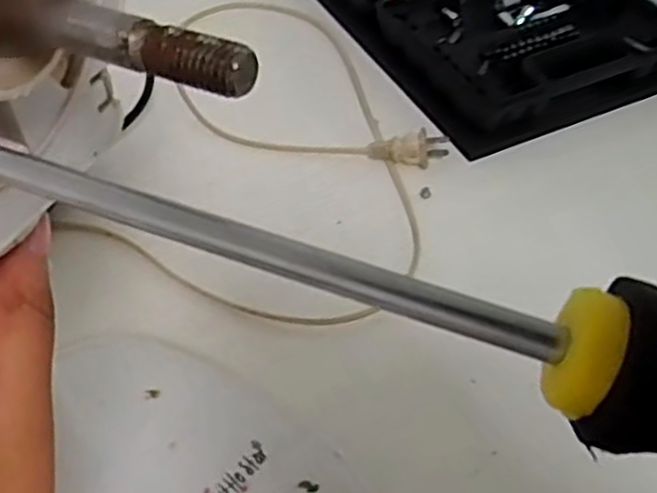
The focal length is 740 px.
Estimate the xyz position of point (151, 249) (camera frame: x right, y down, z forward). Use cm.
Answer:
(-11.9, 0.2, 49.1)

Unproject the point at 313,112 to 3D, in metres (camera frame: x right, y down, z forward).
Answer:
(-0.012, -0.107, 0.595)

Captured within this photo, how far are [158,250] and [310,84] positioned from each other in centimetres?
20.9

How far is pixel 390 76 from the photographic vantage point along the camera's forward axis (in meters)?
0.630

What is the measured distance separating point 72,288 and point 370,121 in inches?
10.53

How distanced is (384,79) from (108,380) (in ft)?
1.196

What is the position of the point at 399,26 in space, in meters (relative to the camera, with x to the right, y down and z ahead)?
(0.059, -0.187, 0.634)

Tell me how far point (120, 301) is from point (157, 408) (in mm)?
113

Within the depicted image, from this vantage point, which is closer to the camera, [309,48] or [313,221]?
[313,221]

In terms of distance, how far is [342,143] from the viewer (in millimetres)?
570

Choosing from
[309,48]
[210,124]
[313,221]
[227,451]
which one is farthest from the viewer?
[309,48]

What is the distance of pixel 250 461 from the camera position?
356 mm

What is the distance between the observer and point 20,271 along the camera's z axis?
0.181m

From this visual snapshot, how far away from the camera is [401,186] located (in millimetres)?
546

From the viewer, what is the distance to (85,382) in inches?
14.92

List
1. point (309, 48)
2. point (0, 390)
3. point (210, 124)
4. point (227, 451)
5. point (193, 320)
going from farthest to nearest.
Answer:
point (309, 48) → point (210, 124) → point (193, 320) → point (227, 451) → point (0, 390)

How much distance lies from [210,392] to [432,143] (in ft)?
0.898

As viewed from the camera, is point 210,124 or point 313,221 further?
point 210,124

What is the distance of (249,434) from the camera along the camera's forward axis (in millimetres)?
367

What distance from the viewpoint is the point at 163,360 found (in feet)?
1.283

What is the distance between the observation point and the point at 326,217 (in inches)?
20.50

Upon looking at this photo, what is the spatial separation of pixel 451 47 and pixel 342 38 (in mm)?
107
